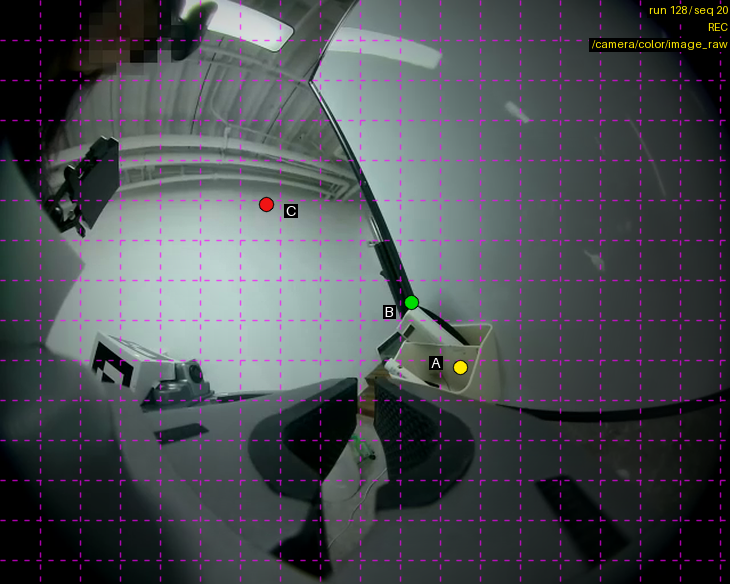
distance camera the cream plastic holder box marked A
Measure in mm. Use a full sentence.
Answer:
In this image, the depth of the cream plastic holder box marked A is roughly 183 millimeters.
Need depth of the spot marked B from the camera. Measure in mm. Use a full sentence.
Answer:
The z-distance from the camera to the spot marked B is 286 millimeters.
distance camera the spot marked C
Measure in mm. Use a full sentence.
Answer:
By my estimate, the spot marked C is 1519 millimeters from the camera.
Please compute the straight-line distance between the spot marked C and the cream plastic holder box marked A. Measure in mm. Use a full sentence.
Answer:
The distance of the spot marked C from the cream plastic holder box marked A is about 2009 millimeters.
